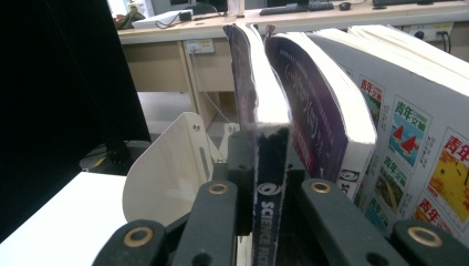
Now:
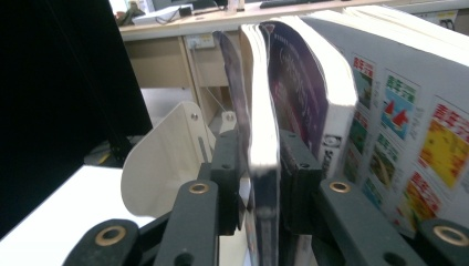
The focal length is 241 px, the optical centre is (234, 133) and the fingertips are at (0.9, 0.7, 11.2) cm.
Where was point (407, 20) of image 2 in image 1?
[416, 45]
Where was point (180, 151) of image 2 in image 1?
[181, 161]
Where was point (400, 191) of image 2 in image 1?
[408, 215]
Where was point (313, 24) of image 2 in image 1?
[320, 43]
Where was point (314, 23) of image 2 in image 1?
[321, 42]
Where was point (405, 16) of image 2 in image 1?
[413, 40]
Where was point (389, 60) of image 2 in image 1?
[400, 87]
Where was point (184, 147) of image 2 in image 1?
[185, 157]
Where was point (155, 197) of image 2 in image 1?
[156, 206]
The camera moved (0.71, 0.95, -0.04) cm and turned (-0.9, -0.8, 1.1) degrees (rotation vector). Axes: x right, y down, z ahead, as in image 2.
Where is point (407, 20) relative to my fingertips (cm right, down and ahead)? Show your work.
Same point in image 1: (416, 45)
Lens distortion: small
Without the rotation = (416, 45) rotated by (0.9, 0.8, -1.1) degrees = (421, 36)
Shift in y = 36 − 20 = 16 px
Pixels from centre = 36 − 133 = -97 px
Depth = (focal length × move down − pixels from centre × move ahead) ÷ shift = (241 × 0.95 − (-97) × (-0.04)) ÷ 16 = (228.95 − 3.88) ÷ 16 = 225.07 ÷ 16 = 14.1 cm
Right of the camera = (x − centre x) × depth ÷ focal length = (407 − 234) × 14.1 ÷ 241 = 10.1 cm
Down from the camera = (y − centre y) × depth ÷ focal length = (20 − 133) × 14.1 ÷ 241 = -6.6 cm
Offset = (right, down, depth) − fingertips = (10.1, -6.6, 14.1) − (0.9, 0.7, 11.2) = (9.2, -7.3, 2.9) cm
Would the fingertips close on that exact spot? no
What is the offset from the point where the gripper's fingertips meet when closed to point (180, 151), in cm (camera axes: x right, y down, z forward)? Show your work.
Same point in image 1: (181, 161)
Lens distortion: small
Without the rotation = (181, 161) rotated by (0.9, 0.8, -1.1) degrees = (185, 158)
Shift in y = 158 − 151 = 7 px, too small to triangulate
Depth by eye ≈ 30.8 cm
Right of the camera = (x − centre x) × depth ÷ focal length = (180 − 234) × 30.8 ÷ 241 = -6.9 cm
Down from the camera = (y − centre y) × depth ÷ focal length = (151 − 133) × 30.8 ÷ 241 = 2.3 cm
Offset = (right, down, depth) − fingertips = (-6.9, 2.3, 30.8) − (0.9, 0.7, 11.2) = (-7.8, 1.6, 19.6) cm
Would the fingertips close on that exact spot? no
